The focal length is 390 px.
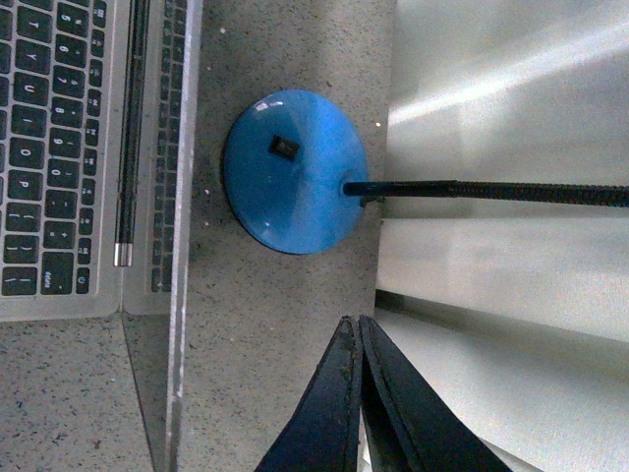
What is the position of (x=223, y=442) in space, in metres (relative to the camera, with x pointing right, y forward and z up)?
(-0.074, 0.314, -0.163)

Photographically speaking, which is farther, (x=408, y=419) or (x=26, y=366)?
(x=26, y=366)

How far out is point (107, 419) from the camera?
0.266 meters

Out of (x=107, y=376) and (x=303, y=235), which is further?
(x=303, y=235)

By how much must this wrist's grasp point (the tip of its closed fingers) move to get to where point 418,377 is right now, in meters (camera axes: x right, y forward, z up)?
(0.012, -0.025, -0.004)

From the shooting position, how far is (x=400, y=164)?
0.395 meters

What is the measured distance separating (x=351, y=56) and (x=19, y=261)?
1.035ft

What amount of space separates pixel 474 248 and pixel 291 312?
161 mm

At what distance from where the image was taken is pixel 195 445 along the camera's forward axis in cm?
30.0

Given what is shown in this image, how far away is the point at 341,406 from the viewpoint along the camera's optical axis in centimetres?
6.8

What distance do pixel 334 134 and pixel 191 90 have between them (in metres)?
0.266

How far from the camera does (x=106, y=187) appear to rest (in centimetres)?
25.4

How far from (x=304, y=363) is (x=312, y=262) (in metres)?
0.092

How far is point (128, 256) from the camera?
0.263m

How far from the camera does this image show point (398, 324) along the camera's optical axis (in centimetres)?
38.8

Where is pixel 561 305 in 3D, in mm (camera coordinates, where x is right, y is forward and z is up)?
(156, 246, -41)

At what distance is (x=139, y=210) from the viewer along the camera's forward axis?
0.270 meters

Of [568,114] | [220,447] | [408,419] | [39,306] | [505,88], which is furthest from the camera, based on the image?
[220,447]

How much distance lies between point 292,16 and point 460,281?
0.265m

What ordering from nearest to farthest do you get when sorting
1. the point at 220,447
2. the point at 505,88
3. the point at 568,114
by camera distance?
1. the point at 568,114
2. the point at 505,88
3. the point at 220,447

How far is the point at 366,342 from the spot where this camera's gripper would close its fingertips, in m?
0.014

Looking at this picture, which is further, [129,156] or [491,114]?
[491,114]

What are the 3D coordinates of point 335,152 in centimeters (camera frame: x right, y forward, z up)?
(1.8, 33.5, 7.5)

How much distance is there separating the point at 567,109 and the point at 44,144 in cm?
33.2

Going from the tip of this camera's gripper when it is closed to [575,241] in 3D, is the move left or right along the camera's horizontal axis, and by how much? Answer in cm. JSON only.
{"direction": "right", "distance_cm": 15.6}

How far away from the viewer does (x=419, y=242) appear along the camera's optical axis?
1.167 feet

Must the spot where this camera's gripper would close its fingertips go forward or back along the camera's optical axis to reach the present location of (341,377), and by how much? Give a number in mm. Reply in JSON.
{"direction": "back", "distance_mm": 26}
